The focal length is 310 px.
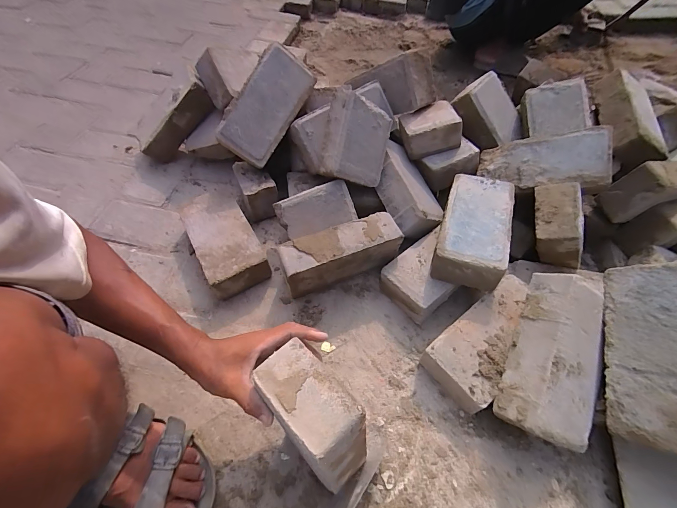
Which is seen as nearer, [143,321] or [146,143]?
[143,321]

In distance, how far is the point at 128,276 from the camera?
36.6 centimetres

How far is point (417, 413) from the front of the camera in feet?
1.55

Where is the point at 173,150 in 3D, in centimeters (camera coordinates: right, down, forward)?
(-40.1, -25.1, 76.0)

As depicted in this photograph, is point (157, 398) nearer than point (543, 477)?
No

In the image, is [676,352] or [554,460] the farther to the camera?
[554,460]

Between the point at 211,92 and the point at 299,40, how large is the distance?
0.84 meters

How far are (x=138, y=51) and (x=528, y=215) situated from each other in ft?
4.09

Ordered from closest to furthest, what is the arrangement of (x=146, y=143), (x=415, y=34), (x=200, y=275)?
(x=200, y=275)
(x=146, y=143)
(x=415, y=34)

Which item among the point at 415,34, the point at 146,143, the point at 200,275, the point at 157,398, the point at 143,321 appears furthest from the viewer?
the point at 415,34

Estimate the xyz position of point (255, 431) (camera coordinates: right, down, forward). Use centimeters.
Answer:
(-12.3, 26.1, 46.2)

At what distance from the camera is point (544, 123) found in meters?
0.62

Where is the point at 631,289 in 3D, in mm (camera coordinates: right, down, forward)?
(373, 46, 400)

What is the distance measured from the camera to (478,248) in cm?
48.9

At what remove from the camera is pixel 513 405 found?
1.321 ft

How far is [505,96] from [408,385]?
62.3 centimetres

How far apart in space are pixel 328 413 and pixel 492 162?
0.56 metres

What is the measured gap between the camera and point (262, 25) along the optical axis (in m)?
1.24

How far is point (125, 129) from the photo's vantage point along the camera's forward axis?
798 mm

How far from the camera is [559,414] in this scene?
14.96 inches

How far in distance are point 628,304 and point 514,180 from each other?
281 millimetres

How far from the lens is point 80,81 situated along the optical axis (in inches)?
35.74

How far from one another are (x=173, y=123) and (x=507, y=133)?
2.378ft
